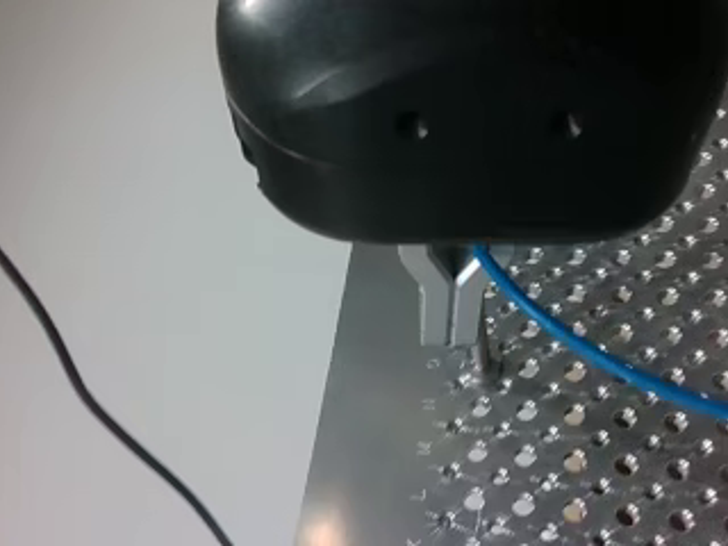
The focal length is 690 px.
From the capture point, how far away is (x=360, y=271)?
0.349 meters

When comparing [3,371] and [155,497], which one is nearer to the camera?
[155,497]

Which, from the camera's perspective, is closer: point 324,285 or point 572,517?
point 572,517

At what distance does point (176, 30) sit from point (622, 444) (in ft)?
1.294

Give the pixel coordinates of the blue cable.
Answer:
(640, 378)

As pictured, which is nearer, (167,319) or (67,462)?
(67,462)

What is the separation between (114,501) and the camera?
12.57 inches

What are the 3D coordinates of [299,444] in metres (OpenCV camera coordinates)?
(-0.029, 0.078, 0.312)

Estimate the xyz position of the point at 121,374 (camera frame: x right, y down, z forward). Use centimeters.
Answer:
(-12.0, 5.1, 35.0)

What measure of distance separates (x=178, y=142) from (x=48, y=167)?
3.26 inches

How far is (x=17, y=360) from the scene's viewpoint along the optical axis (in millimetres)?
371

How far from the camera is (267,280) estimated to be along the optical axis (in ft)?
1.185

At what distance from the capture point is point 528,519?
0.272 meters

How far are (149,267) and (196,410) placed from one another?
9.3 centimetres

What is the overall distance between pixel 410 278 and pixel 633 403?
11.9 cm

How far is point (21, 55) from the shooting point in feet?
1.660

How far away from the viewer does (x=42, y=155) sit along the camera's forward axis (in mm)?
446

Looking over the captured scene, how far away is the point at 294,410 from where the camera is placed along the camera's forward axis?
321mm
